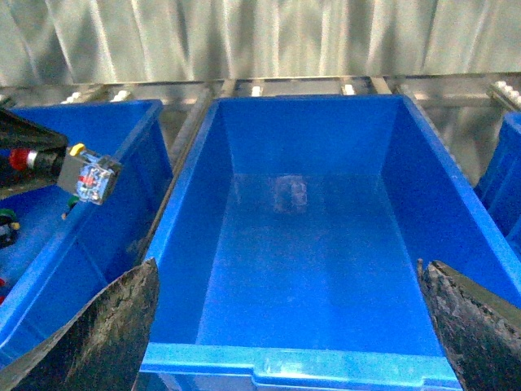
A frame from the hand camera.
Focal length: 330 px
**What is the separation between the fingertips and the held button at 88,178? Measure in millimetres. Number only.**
196

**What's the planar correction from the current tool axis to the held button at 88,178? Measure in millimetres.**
left by 136, down by 36

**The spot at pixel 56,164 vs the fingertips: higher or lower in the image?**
higher

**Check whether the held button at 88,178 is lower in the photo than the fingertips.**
no

